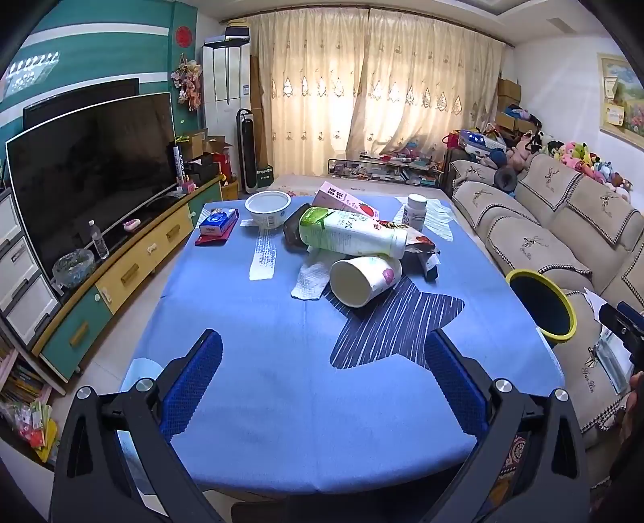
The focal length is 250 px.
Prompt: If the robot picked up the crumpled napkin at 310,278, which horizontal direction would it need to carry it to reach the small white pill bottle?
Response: Right.

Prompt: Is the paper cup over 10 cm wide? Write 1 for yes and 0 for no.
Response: 0

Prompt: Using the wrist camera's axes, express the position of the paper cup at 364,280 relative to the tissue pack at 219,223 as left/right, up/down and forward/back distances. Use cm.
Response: Right 26 cm / down 10 cm / back 17 cm.

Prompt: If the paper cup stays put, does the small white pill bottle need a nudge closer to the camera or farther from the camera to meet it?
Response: Closer.

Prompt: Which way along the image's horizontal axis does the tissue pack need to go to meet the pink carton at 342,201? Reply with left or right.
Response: Right.

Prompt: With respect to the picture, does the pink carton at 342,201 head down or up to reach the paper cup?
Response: Down.

